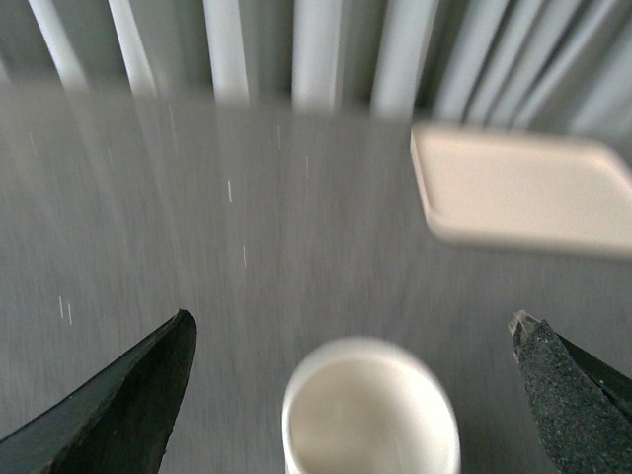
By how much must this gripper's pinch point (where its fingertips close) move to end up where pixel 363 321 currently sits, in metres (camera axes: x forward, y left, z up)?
(0.218, -0.031, -0.042)

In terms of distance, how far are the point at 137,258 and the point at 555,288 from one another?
377 mm

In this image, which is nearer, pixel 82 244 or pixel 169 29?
pixel 82 244

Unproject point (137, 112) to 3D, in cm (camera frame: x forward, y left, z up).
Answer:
(47.8, 21.7, 16.0)

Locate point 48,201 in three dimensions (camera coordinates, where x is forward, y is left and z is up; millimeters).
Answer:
(384, 262, 40)

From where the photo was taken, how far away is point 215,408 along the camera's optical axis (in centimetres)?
27.2

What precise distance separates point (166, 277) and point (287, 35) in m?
0.378

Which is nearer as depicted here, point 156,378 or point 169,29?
point 156,378

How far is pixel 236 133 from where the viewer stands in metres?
0.459

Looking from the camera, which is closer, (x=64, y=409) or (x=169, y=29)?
(x=64, y=409)

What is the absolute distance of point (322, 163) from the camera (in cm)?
43.4

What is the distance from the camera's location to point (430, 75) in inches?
21.75

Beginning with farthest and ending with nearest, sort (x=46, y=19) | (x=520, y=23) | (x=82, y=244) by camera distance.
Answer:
(x=46, y=19), (x=520, y=23), (x=82, y=244)

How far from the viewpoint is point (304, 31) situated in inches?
19.79

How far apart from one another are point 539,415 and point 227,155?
15.81 inches

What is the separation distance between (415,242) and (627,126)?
0.392 metres

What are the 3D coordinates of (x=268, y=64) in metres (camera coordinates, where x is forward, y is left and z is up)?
(0.509, 0.061, 0.231)

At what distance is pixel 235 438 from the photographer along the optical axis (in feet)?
0.862

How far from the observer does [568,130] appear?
544 mm

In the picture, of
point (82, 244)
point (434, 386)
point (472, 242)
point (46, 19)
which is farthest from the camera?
point (46, 19)

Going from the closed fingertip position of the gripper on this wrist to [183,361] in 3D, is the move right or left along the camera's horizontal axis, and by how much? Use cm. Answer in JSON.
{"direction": "left", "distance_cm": 4.0}

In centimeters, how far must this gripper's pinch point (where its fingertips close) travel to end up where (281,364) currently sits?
20.6

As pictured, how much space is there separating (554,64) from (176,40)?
0.499m

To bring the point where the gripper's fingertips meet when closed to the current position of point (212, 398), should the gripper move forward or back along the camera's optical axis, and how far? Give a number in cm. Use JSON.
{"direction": "forward", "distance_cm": 17.4}

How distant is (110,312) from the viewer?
0.305 meters

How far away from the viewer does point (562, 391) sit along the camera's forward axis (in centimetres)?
8.1

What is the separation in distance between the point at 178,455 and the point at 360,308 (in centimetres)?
16.8
